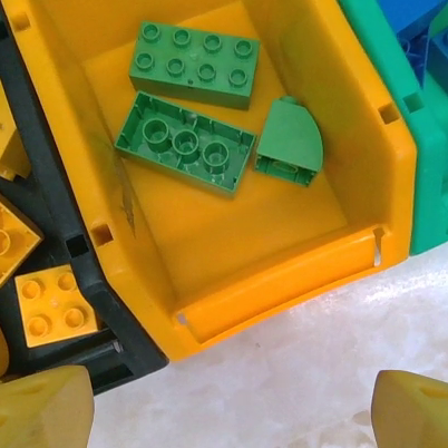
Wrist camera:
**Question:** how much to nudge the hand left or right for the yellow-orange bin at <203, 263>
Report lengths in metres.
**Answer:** Something like 0.015 m to the left.

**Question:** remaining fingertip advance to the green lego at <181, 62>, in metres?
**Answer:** Looks like 0.169 m.

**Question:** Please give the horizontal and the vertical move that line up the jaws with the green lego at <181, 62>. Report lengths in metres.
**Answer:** Adjust 0.027 m to the left and 0.051 m up.

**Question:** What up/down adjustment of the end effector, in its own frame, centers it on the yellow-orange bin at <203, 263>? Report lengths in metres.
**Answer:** For the arm to point straight at the yellow-orange bin at <203, 263>, its up/down shift in the end effector's frame is 0.044 m down.

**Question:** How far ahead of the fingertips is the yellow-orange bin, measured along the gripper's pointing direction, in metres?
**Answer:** It's 0.130 m.

